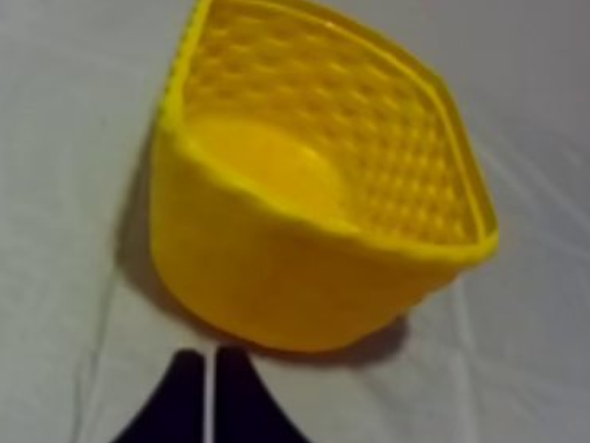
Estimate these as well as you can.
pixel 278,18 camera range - 15.6 inches.
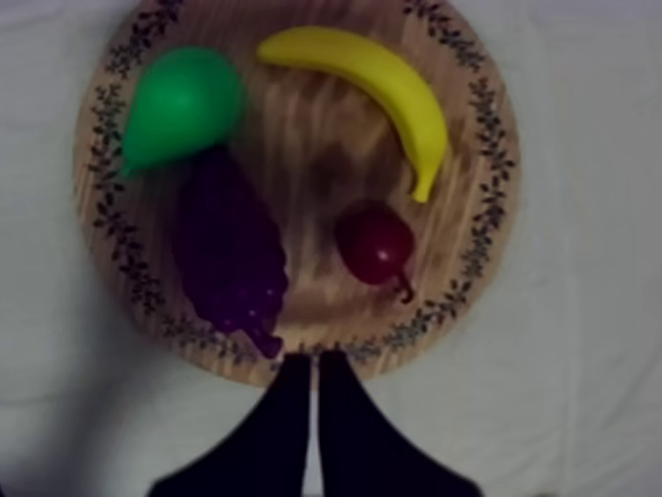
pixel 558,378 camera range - 15.6 inches.
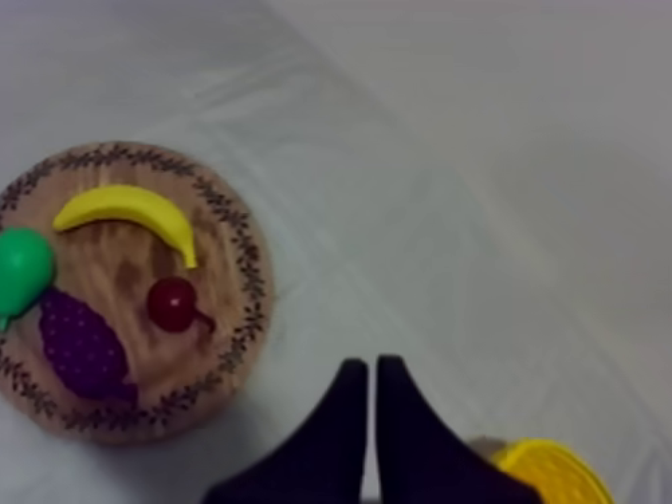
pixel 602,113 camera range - 18.2 inches.
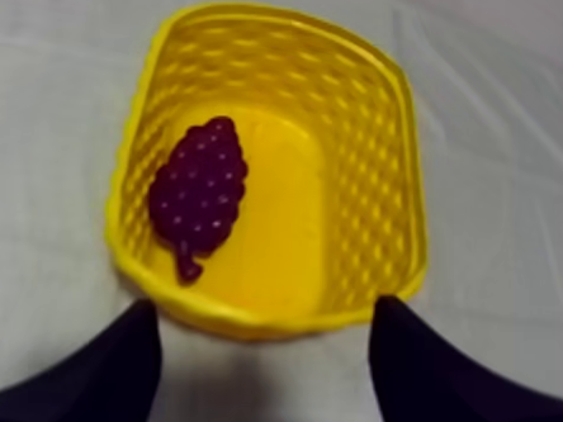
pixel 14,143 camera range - 13.3 inches.
